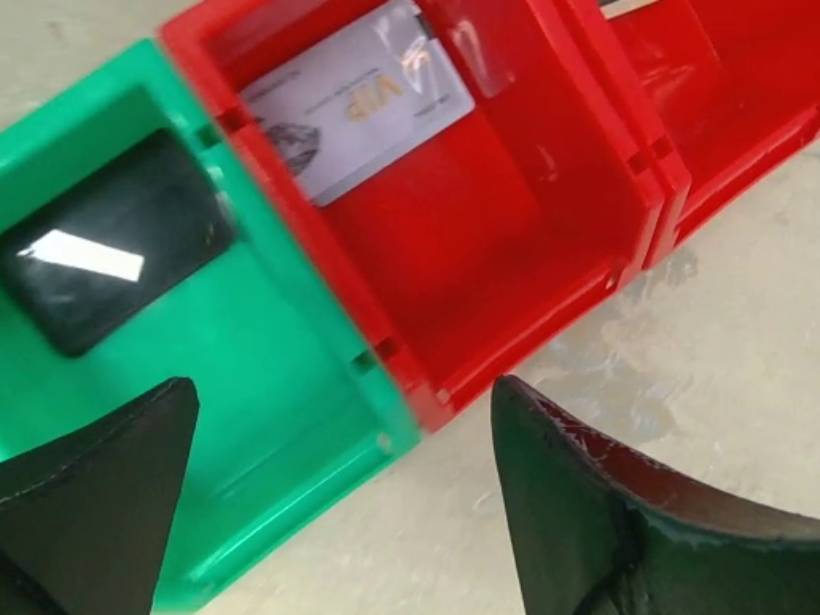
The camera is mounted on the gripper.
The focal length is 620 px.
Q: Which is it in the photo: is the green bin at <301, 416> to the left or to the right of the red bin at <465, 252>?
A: left
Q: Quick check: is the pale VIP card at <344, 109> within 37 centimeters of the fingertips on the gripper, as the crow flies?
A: yes
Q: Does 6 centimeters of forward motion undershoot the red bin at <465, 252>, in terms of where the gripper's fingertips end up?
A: yes
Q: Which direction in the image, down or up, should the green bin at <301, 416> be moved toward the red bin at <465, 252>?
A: up
